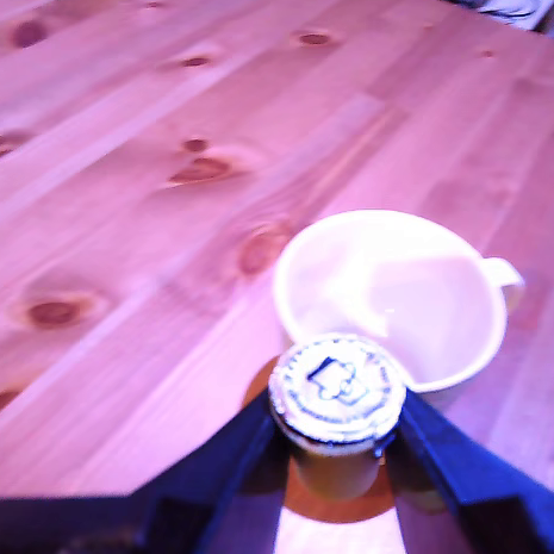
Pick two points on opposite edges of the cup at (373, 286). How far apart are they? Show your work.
True size ≈ 8.4 cm
Edge pixels: (286, 247), (500, 344)
Apparent size = √((500 − 286)² + (344 − 247)²) = 235 px
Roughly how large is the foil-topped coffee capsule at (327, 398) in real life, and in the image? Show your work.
True size ≈ 2.5 cm
Edge pixels: (276, 418), (397, 371)
Apparent size = √((397 − 276)² + (418 − 371)²) = 130 px
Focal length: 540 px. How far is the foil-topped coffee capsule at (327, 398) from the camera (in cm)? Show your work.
Depth = focal length × true size ÷ apparent size = 540 × 2.5 ÷ 130 = 10.4 cm
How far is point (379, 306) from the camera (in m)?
0.254
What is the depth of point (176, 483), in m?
0.080
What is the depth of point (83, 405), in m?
0.242
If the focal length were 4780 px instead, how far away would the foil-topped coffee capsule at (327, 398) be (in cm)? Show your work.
Depth = focal length × true size ÷ apparent size = 4780 × 2.5 ÷ 130 = 91.9 cm
